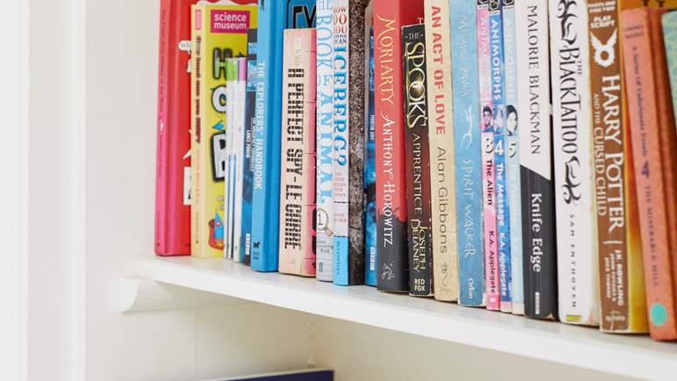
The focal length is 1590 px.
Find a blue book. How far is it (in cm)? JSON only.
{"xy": [468, 145], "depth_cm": 101.3}
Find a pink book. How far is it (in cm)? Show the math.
Position in the image: (298, 153)
Edges: (298, 275), (300, 28)
Apparent size = √((300 − 298)² + (275 − 28)²) = 247 px
Real size ≈ 17.4 cm
Distance = focal length × real size ÷ apparent size = 1590 × 17.4 ÷ 247 = 112.0 cm
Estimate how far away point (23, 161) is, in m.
1.160
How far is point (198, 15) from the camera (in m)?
1.200
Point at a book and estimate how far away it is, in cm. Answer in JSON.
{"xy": [574, 157], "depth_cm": 95.7}
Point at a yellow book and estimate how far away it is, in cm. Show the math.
Position in the image: (208, 115)
Edges: (201, 256), (220, 3)
Apparent size = √((220 − 201)² + (256 − 3)²) = 254 px
Real size ≈ 19.0 cm
Distance = focal length × real size ÷ apparent size = 1590 × 19.0 ÷ 254 = 118.9 cm
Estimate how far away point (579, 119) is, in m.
0.957
